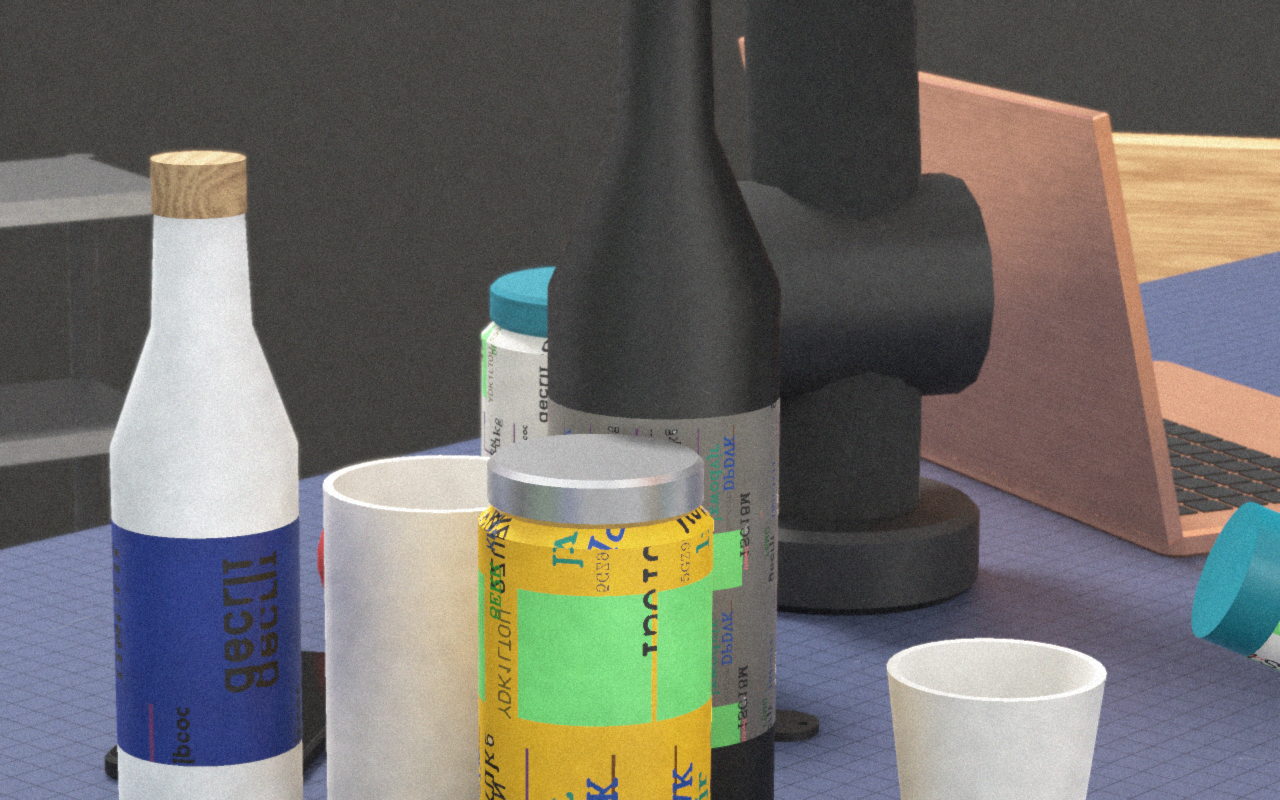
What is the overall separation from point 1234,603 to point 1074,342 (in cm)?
53.5

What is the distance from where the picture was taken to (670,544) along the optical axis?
3.538 ft

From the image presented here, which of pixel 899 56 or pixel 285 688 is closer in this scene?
pixel 285 688

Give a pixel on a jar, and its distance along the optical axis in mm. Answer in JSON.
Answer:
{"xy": [595, 621], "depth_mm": 1075}

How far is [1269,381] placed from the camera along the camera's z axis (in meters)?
1.92

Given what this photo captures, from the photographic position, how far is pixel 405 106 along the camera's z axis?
178.23 inches

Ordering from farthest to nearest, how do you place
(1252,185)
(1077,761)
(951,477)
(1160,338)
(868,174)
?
(1252,185) → (1160,338) → (951,477) → (868,174) → (1077,761)

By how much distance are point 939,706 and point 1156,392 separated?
0.48 meters

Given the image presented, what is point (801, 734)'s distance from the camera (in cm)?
130.0

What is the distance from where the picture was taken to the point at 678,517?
1085 mm

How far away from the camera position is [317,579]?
4.969 feet

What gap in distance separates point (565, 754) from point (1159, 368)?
2.854 feet

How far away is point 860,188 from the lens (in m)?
1.46

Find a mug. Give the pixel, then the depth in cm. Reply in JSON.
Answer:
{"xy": [403, 628], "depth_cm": 118.2}

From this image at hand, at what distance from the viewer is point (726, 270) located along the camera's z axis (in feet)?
3.72

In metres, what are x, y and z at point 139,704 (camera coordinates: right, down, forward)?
(-0.160, 0.097, 1.143)

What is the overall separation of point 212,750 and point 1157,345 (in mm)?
984

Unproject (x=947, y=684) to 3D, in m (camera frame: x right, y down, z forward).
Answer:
(0.097, 0.090, 1.132)

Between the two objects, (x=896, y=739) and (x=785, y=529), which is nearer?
(x=896, y=739)
